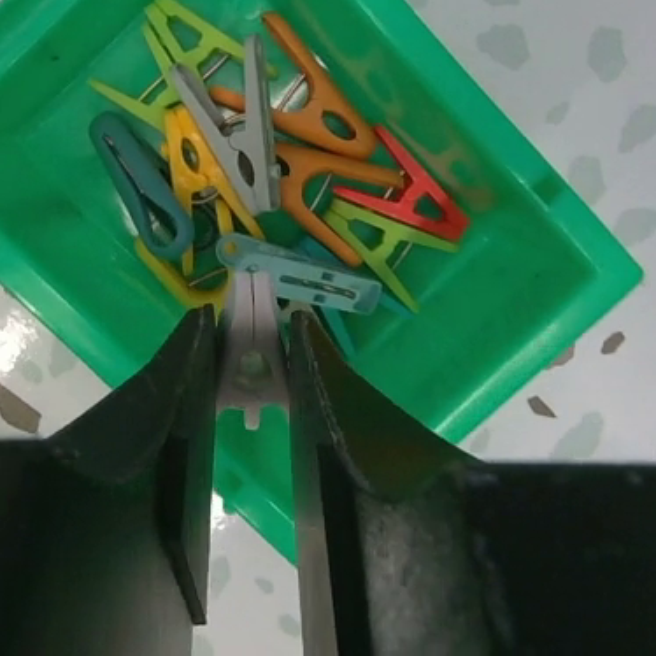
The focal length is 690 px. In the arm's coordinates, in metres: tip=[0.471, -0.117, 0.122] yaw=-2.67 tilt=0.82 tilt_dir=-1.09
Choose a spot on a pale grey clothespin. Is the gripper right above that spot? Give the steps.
Pale grey clothespin: pixel (249, 314)
Spot straight below the gripper: (252, 328)
Gap right in the picture ≈ 0.000 m
Gap up in the picture ≈ 0.007 m
Picture right, in the arm's axes = (cos(yaw), sin(yaw)) = (cos(-2.67), sin(-2.67)) = (-0.891, -0.454)
Picture up, in the arm's axes = (-sin(yaw), cos(yaw)) = (0.454, -0.891)
Move = gap right × picture right + gap up × picture up = 0.000 × (-0.891, -0.454) + 0.007 × (0.454, -0.891) = (0.003, -0.006) m
Target = tip + move = (0.471, -0.117) + (0.003, -0.006) = (0.474, -0.123) m
Length of the move = √(0.003² + (-0.006)²) = 0.007 m
Lined up (within 0.02 m)? 0.007 < 0.02, so yes
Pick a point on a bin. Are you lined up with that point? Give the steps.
Bin: pixel (35, 42)
Spot straight below the gripper: (252, 328)
Gap right in the picture ≈ -0.065 m
Gap up in the picture ≈ 0.075 m
Picture right, in the arm's axes = (cos(yaw), sin(yaw)) = (cos(-2.67), sin(-2.67)) = (-0.891, -0.454)
Picture up, in the arm's axes = (-sin(yaw), cos(yaw)) = (0.454, -0.891)
Move = gap right × picture right + gap up × picture up = -0.065 × (-0.891, -0.454) + 0.075 × (0.454, -0.891) = (0.092, -0.037) m
Target = tip + move = (0.471, -0.117) + (0.092, -0.037) = (0.563, -0.154) m
Length of the move = √(0.092² + (-0.037)²) = 0.099 m
Lined up (within 0.02 m)? 0.099 ≥ 0.02, so no
